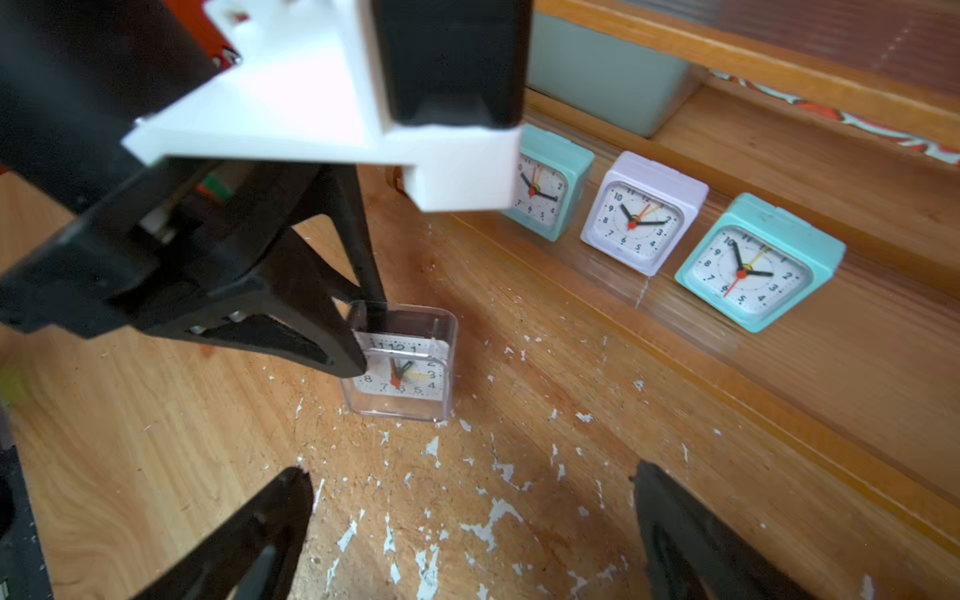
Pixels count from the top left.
1. Tell me: right or left, which direction moves the gripper toward the teal clock at (761,261)?
[A] right
[B] left
A
2. Looking at this photo, which direction (right or left) should the gripper shift to avoid the white square clock at (648,203)?
[A] left
[B] right
A
3. To steer the gripper away from the white square clock at (648,203), which vertical direction in the image is correct?
[A] down
[B] up
A
